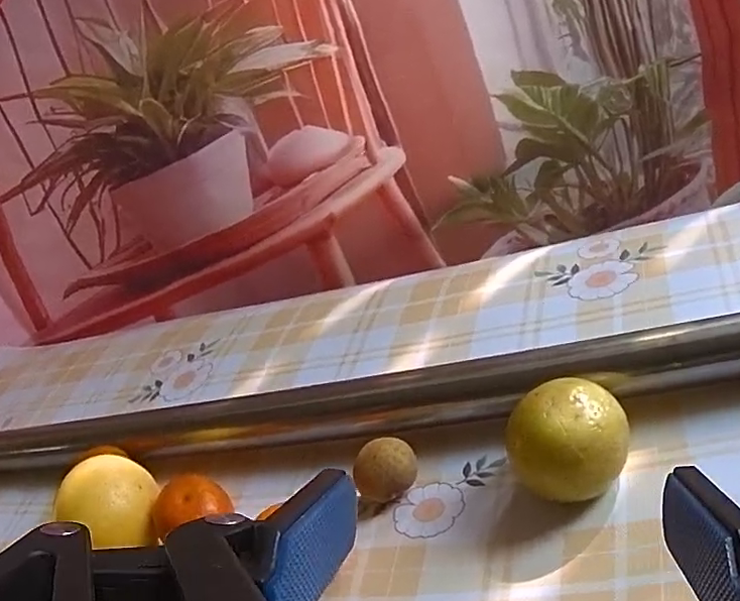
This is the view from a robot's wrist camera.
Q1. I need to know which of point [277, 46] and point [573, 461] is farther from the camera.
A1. The more distant is point [277, 46].

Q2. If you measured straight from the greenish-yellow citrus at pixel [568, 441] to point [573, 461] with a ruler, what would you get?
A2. It comes to 0.008 m.

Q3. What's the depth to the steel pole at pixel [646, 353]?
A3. Roughly 0.290 m from the viewpoint.

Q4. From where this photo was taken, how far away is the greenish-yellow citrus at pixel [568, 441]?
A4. I'd say 0.259 m.

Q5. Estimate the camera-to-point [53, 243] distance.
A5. It's roughly 0.701 m from the lens.

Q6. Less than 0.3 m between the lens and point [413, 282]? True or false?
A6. false

